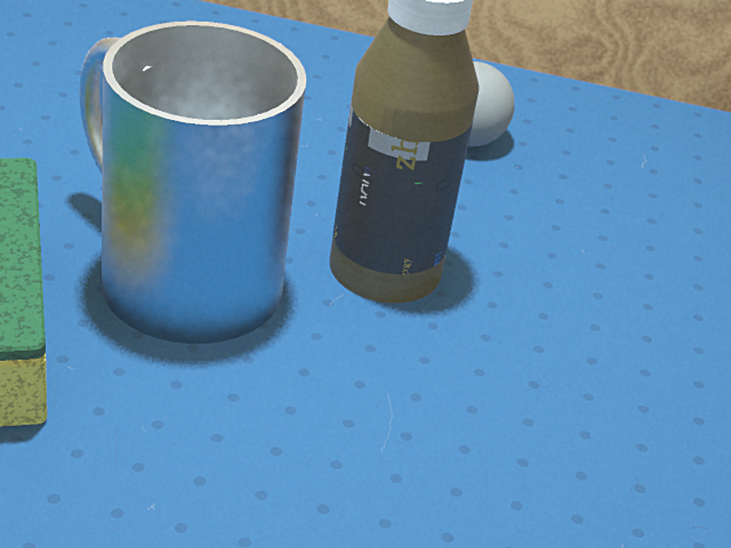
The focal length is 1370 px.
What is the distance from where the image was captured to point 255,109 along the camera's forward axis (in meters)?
0.53

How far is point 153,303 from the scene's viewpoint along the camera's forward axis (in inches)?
20.15

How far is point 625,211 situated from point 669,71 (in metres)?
0.20

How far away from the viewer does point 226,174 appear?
0.48 metres

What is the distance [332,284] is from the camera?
0.56 metres

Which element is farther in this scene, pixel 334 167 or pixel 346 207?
pixel 334 167

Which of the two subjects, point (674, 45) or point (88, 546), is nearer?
point (88, 546)

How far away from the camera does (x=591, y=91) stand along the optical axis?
2.338 ft

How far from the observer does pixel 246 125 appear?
1.529 ft

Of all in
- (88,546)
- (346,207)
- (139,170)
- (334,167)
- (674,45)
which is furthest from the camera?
(674,45)

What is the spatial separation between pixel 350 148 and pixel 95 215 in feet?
0.39

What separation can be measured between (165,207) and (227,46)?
7.4 centimetres

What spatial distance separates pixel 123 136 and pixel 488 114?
0.21m

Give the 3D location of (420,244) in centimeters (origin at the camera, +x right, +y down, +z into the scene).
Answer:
(2.2, -1.1, 54.0)

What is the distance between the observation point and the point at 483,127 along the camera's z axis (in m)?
0.63

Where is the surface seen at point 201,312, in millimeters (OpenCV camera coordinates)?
(-61, 14, 513)

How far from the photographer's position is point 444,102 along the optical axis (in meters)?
0.50
